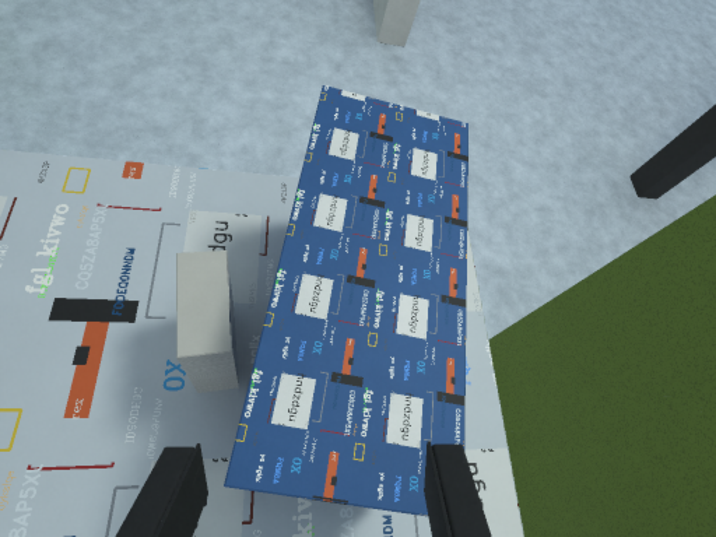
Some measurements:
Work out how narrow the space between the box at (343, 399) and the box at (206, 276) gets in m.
0.019 m
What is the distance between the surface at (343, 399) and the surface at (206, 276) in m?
0.138 m
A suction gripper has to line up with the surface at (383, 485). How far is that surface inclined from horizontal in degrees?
0 degrees
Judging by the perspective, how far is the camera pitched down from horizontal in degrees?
61 degrees
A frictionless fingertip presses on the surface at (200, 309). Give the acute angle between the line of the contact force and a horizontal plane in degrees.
90 degrees
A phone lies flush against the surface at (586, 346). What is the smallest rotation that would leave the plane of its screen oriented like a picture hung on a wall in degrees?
0 degrees
